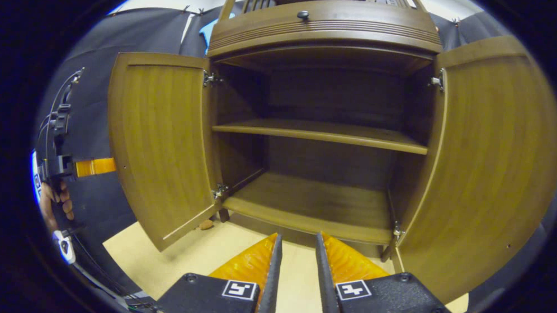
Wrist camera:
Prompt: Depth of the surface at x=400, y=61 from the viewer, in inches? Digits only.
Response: 10.4

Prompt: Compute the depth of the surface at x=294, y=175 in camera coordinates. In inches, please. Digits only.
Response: 30.3

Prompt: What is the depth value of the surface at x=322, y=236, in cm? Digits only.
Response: 12.9

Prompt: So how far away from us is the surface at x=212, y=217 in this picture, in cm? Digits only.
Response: 64.5

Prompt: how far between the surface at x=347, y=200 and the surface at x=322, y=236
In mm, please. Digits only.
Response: 497

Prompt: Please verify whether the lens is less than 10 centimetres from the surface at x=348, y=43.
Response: No.

